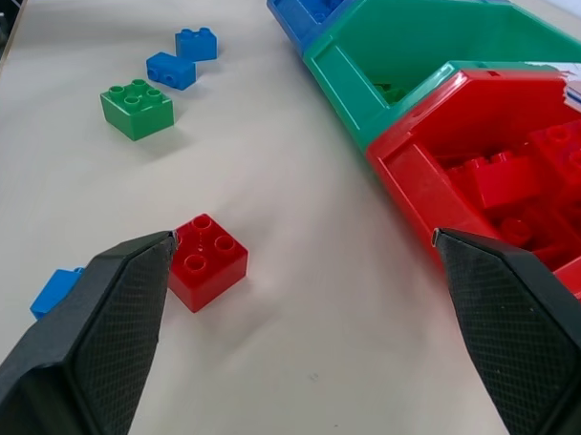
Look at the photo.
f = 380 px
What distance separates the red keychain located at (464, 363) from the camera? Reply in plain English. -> I don't see a red keychain.
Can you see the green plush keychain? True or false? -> False.
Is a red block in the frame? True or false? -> True.
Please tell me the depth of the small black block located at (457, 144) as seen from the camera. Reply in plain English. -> The camera can't see the small black block from here.
